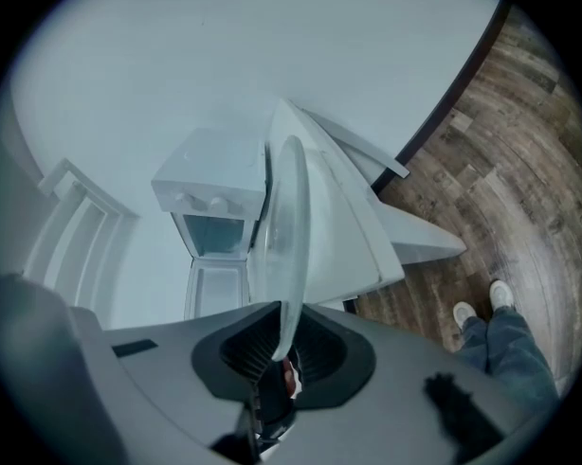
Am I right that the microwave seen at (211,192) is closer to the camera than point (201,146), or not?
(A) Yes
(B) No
(A)
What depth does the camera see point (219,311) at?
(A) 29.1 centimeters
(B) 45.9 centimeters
(B)
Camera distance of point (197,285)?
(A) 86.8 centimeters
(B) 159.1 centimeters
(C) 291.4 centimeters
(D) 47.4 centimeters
(D)
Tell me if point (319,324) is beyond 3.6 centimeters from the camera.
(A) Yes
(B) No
(A)
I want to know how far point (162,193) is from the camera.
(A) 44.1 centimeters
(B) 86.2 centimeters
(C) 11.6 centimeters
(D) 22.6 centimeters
(D)
